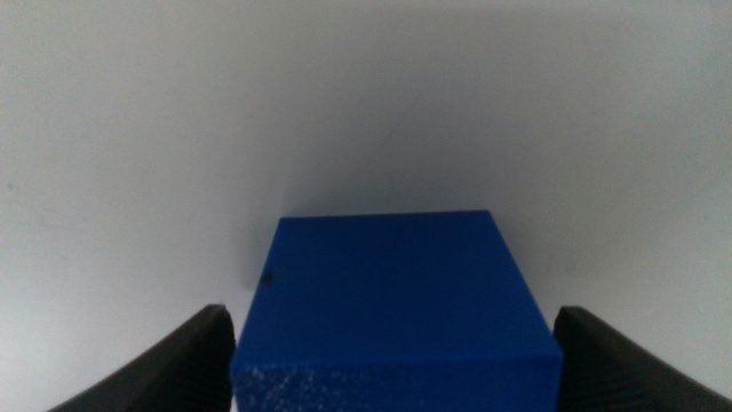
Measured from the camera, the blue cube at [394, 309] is 8.6 centimetres away.
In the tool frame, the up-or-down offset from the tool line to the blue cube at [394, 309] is 2.6 centimetres up.
